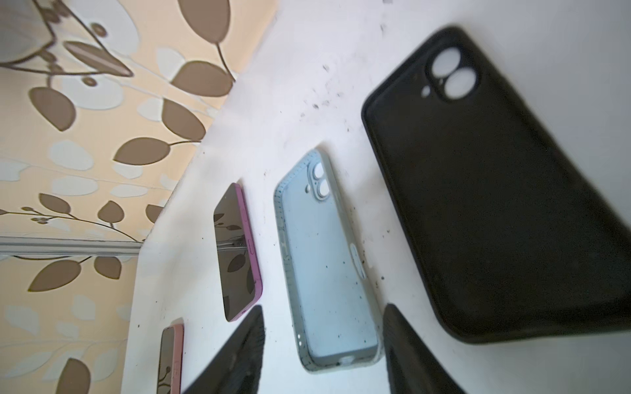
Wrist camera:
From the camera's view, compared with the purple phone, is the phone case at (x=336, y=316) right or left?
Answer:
Right
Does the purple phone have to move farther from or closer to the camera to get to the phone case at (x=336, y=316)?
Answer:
Closer
